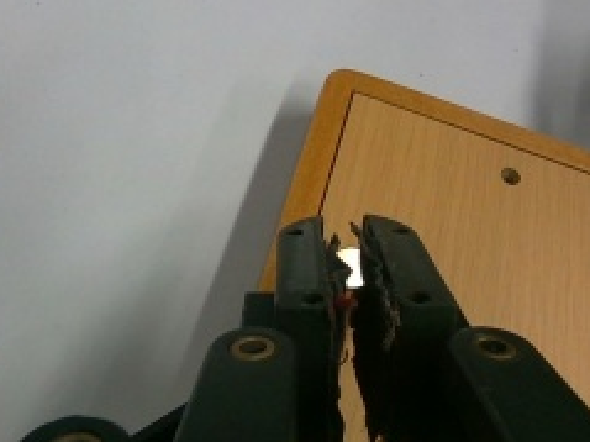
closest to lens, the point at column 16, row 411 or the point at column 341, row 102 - the point at column 16, row 411
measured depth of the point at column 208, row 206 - 0.15 m
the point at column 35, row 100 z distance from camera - 0.14 m
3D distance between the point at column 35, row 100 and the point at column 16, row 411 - 0.08 m
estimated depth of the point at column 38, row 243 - 0.13 m
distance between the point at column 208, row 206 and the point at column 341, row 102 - 0.05 m
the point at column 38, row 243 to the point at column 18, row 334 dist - 0.02 m
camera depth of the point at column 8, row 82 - 0.14 m
